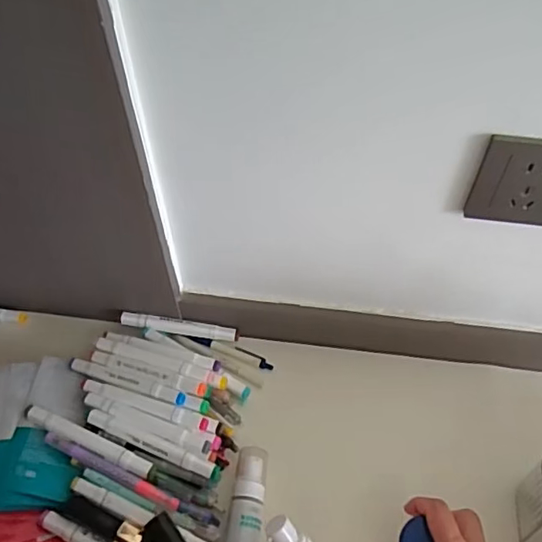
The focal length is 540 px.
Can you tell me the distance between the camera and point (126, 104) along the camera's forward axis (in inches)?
17.10

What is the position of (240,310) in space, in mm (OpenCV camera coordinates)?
(-38, 48, 659)

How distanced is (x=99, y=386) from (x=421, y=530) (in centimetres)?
34.8

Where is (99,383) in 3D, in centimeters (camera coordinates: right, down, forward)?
(-18.7, 12.2, 58.6)

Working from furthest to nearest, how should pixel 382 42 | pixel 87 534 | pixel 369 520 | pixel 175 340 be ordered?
1. pixel 382 42
2. pixel 175 340
3. pixel 369 520
4. pixel 87 534

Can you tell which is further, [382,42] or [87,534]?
[382,42]

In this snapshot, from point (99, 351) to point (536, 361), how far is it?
0.48 metres

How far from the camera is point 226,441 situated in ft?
1.88

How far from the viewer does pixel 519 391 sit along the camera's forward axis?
59.4 centimetres

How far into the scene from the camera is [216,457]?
21.54 inches

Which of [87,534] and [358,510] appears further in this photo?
[358,510]

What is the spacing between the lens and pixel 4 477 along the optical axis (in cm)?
50.3

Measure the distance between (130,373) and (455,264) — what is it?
398 millimetres

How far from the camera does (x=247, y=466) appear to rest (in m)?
0.55

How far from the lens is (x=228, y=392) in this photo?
0.60 meters

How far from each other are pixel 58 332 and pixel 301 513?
0.37m

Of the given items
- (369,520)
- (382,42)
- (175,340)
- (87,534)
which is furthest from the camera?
(382,42)

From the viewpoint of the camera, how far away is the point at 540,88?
2.654ft

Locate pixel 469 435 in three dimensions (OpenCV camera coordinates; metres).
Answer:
(0.214, 0.179, 0.597)

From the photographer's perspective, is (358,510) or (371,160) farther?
(371,160)

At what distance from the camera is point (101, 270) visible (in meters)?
0.63

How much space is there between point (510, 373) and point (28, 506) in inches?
20.08

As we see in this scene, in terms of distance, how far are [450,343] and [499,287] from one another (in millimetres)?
86
